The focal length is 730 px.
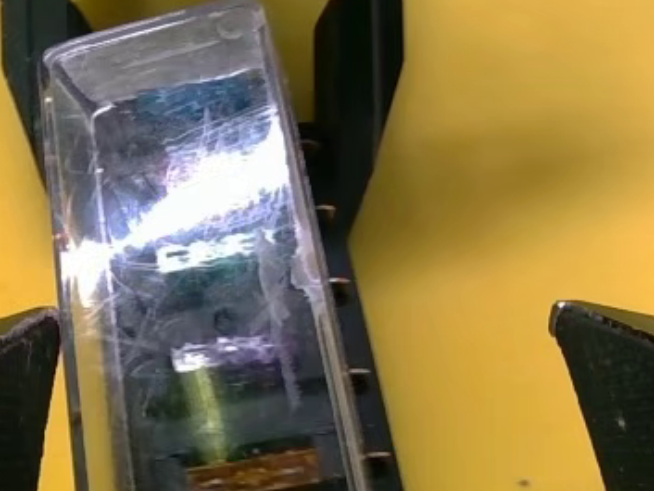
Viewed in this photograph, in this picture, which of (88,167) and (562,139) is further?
(562,139)

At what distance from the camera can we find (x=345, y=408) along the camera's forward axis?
10.6cm

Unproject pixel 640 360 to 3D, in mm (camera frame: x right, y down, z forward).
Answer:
(35, 13, 87)

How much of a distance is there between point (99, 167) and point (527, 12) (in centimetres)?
11.6

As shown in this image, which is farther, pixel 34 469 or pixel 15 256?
pixel 15 256

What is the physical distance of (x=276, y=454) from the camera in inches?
4.07

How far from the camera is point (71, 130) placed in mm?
116

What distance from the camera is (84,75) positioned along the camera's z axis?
0.118 meters

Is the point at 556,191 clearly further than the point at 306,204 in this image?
Yes

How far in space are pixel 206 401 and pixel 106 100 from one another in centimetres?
5.2

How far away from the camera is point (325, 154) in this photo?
14.8 cm

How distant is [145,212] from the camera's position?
11.2 cm

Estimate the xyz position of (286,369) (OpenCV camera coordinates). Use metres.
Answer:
(-0.006, 0.018, 0.107)

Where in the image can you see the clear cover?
(206, 325)

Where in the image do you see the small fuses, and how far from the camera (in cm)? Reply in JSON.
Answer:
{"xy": [228, 415], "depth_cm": 10.4}

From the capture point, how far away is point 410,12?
176 millimetres

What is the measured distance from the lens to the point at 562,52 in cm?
17.9

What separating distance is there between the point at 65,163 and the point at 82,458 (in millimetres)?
46
